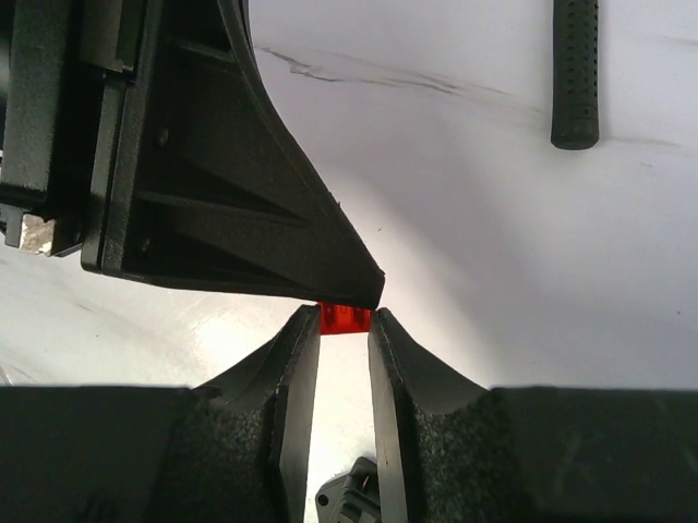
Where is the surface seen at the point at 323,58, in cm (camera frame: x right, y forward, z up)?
(-1.6, 24.0, 11.6)

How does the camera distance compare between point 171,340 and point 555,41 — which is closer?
point 555,41

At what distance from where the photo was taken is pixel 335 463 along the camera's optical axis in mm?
219

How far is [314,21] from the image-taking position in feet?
0.80

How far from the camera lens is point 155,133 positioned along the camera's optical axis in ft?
0.36

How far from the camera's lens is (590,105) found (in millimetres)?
190

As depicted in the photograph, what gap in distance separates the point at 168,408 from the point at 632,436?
0.04 metres

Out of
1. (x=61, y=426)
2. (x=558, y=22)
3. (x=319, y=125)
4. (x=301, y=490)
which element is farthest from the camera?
(x=319, y=125)

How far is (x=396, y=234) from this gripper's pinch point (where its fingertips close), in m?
0.08

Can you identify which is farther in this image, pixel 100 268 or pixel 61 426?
pixel 100 268

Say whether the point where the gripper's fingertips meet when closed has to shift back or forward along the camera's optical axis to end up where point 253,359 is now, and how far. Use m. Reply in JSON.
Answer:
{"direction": "back", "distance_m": 0.054}

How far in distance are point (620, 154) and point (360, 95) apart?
132 mm

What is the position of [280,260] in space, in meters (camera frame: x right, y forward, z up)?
(-0.021, 0.129, 0.001)

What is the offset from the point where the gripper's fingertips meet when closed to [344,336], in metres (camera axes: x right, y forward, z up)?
(0.001, 0.074, -0.019)

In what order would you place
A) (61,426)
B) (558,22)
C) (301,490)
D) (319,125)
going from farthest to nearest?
(319,125) → (558,22) → (301,490) → (61,426)

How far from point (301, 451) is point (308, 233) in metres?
0.06

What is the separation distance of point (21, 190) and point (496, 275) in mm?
184

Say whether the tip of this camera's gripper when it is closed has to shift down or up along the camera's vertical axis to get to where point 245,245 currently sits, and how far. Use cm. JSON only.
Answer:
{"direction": "up", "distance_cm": 2.3}

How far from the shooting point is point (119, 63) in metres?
0.10

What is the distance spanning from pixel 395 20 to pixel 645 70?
0.12 metres

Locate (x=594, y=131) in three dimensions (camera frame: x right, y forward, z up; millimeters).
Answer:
(108, 190, 60)

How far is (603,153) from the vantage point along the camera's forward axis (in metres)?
0.20

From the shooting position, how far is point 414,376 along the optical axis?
85mm

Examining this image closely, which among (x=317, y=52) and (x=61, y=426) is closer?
(x=61, y=426)

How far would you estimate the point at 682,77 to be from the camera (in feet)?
0.64

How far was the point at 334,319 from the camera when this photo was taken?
14.9cm

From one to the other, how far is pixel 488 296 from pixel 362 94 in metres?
0.13
